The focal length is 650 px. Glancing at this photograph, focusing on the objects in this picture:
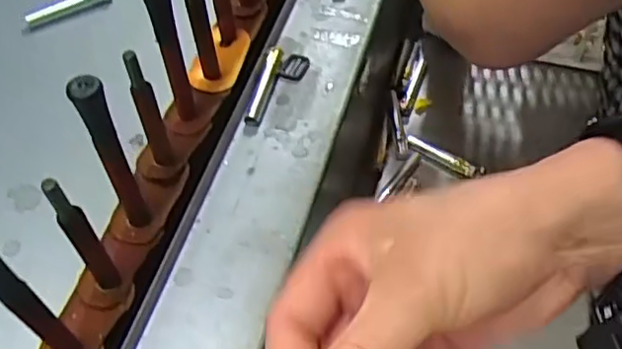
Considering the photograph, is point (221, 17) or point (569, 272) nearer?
point (569, 272)

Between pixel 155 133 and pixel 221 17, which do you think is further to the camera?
pixel 221 17

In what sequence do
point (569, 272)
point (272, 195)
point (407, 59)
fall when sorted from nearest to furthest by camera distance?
1. point (569, 272)
2. point (272, 195)
3. point (407, 59)

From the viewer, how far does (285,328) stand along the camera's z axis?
0.248m

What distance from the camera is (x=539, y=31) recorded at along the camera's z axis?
1.498 ft

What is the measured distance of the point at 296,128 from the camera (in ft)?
1.934

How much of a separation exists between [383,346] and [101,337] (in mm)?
308

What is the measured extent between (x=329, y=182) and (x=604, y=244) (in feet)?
1.615

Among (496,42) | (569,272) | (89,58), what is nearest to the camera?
(569,272)

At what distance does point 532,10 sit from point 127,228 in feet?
1.102

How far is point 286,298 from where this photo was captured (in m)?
0.253

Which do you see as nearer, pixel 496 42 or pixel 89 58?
pixel 496 42

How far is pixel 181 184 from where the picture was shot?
21.06 inches

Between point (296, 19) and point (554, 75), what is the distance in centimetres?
37.3

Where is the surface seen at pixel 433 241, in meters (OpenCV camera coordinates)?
(0.044, 0.024, 0.233)

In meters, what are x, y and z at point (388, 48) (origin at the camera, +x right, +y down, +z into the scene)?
(0.107, -0.173, 0.898)

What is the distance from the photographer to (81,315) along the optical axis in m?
0.467

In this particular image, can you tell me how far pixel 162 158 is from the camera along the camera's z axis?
526 millimetres

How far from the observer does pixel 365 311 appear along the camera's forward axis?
0.721 feet

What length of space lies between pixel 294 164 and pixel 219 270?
11.8 cm

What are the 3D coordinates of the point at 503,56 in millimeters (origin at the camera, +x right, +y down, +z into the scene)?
(148, -91, 503)

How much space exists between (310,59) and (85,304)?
31.4cm

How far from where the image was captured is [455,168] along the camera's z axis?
75.3cm
